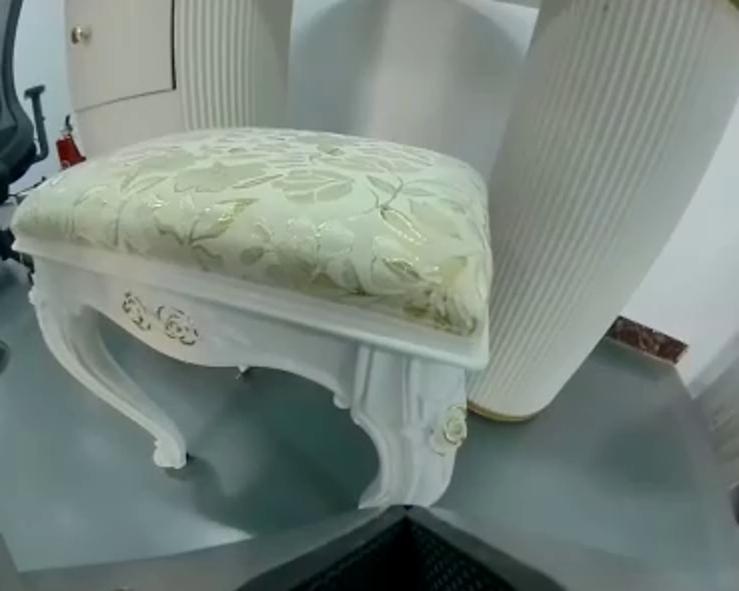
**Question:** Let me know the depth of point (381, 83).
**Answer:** 0.590 meters

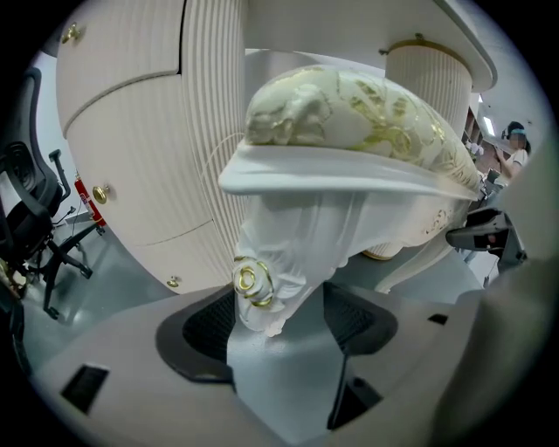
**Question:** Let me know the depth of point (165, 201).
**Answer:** 0.164 meters

